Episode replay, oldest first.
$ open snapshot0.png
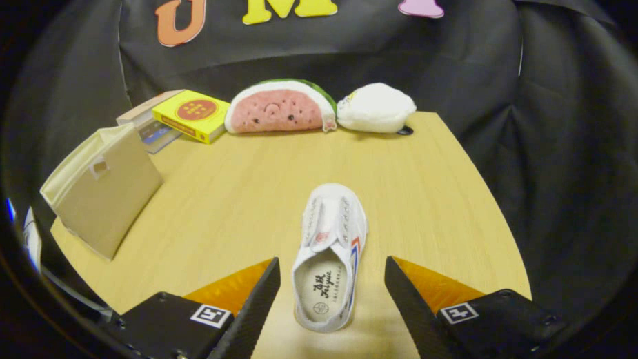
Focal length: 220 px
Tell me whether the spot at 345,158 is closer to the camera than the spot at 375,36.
yes
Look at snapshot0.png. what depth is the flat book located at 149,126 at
557 millimeters
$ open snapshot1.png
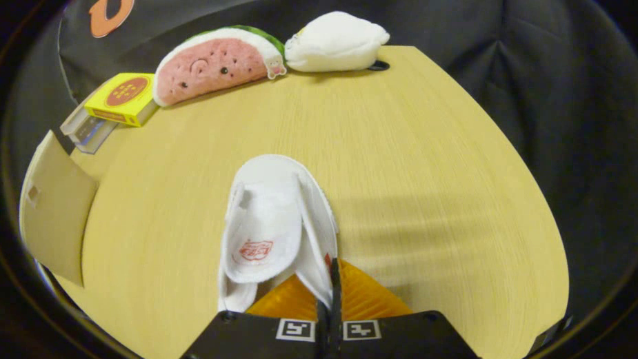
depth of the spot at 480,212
166 millimeters
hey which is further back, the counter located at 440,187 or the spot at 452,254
the counter located at 440,187
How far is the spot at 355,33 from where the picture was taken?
285 millimeters
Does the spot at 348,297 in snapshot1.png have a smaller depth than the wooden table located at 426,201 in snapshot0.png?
yes
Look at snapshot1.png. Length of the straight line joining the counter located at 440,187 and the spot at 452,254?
78 millimeters
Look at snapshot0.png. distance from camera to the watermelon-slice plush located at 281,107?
515 millimeters
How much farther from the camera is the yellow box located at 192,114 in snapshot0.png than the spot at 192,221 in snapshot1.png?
367 millimeters
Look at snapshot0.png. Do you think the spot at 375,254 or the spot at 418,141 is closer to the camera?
the spot at 375,254
